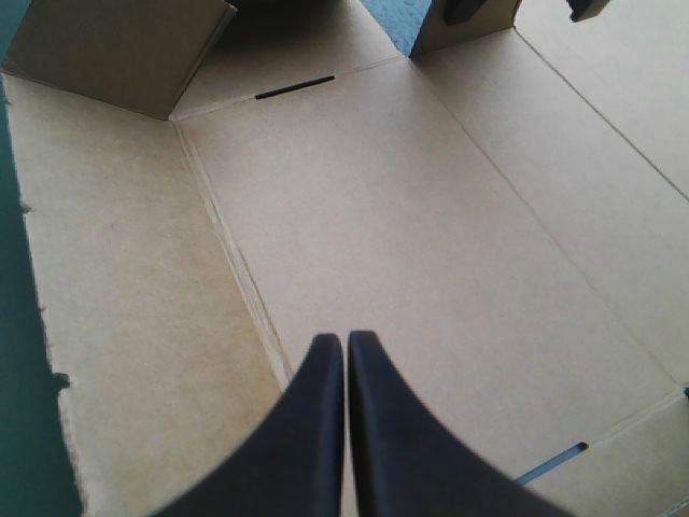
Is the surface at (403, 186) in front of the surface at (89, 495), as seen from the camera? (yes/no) no
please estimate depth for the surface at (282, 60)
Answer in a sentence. That's 40.3 centimeters.
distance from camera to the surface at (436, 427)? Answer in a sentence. The camera is 7.9 centimeters from the surface at (436, 427).
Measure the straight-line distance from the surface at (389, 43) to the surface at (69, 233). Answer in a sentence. They're about 28.3 centimeters apart.
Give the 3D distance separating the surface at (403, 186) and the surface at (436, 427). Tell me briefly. Around 26.5 centimeters.
